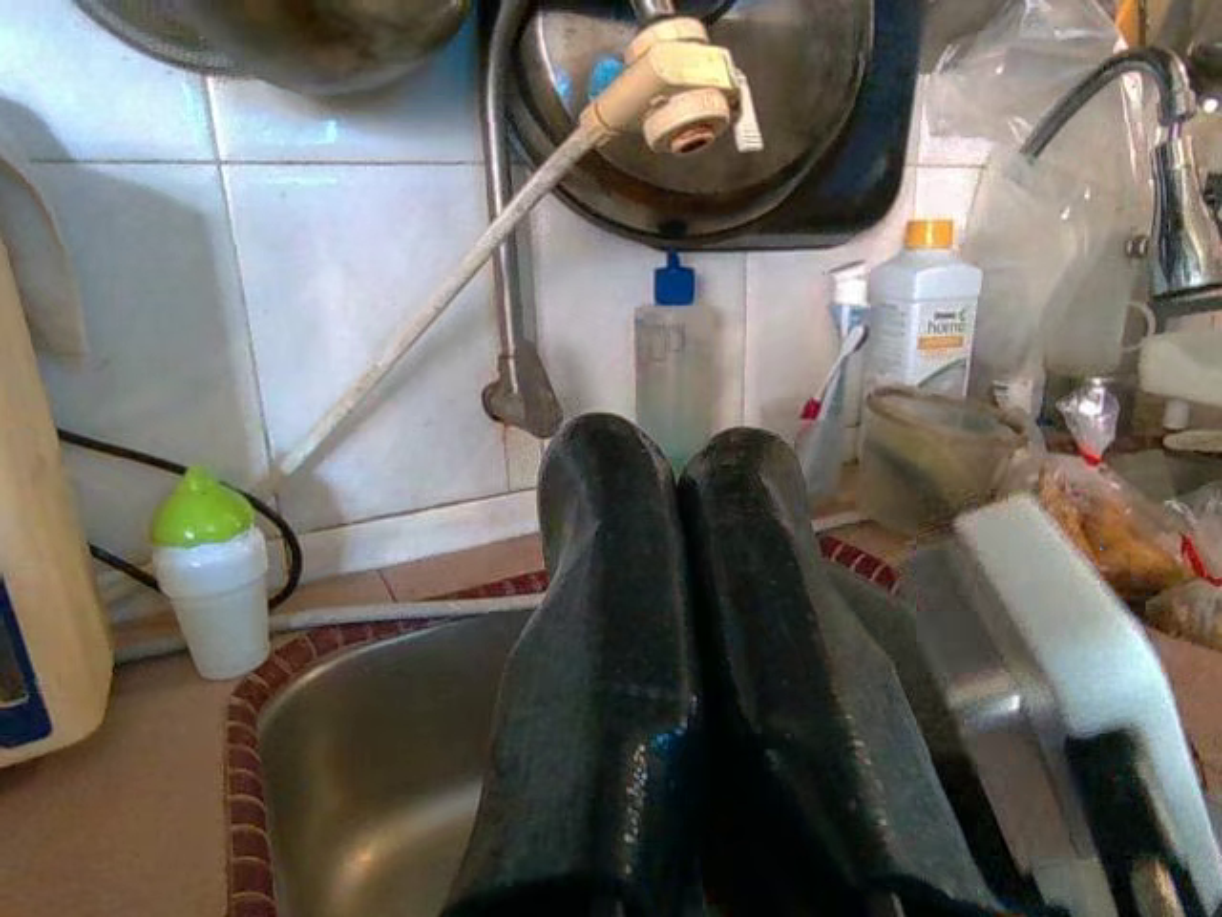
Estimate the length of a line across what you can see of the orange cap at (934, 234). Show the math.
Actual size ≈ 4.3 cm
Edge pixels: (905, 234), (953, 234)
Size in pixels = 953 − 905 = 48 px
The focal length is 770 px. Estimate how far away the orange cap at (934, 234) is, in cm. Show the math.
Distance from the camera = focal length × actual size / size in pixels = 770 × 4.3 / 48 = 69.0 cm
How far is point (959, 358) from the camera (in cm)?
69.0
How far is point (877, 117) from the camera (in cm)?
61.3
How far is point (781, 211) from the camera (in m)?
0.60
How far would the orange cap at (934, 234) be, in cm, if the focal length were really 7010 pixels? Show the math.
Distance from the camera = focal length × actual size / size in pixels = 7010 × 4.3 / 48 = 628.0 cm
